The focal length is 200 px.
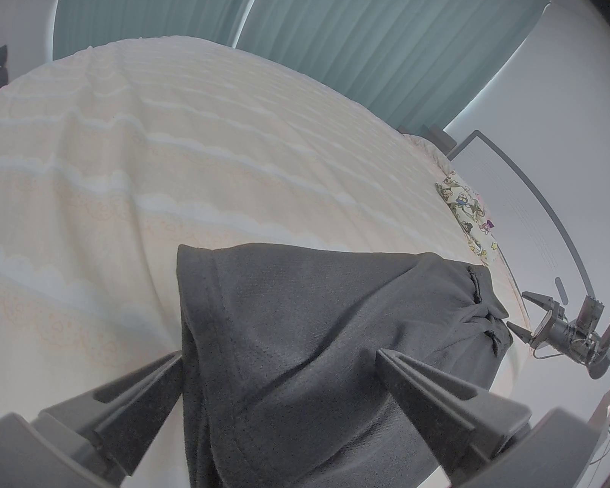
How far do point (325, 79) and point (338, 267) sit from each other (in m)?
1.616

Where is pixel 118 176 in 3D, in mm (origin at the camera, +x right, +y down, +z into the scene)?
(-127, -50, 97)

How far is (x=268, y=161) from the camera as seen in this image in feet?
0.637

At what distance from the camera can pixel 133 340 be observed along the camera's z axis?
62 millimetres

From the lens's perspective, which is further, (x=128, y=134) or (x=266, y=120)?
(x=266, y=120)

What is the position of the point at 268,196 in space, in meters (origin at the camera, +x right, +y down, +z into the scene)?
(-0.031, -0.040, 0.162)

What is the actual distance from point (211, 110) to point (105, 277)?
0.237m

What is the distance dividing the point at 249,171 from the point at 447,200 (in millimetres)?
687

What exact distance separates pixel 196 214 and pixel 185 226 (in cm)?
1.3

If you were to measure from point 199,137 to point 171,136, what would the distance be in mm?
28

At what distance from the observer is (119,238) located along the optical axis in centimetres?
8.1

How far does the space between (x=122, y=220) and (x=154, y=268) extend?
3.9cm

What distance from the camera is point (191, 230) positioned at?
11.0cm

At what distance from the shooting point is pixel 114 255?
0.246 ft

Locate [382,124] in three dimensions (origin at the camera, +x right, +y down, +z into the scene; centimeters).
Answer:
(42.1, -63.3, 93.5)

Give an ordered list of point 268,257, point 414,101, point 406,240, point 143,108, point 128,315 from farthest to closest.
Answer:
point 414,101, point 406,240, point 143,108, point 268,257, point 128,315

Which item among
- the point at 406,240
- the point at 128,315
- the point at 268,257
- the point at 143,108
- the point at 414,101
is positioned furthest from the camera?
the point at 414,101

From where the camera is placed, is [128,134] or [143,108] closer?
[128,134]

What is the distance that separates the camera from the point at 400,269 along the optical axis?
0.556 feet

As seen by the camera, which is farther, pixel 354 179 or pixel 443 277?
pixel 354 179

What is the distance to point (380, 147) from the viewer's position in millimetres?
512

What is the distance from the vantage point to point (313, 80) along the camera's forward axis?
856 mm

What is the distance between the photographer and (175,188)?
12.0cm
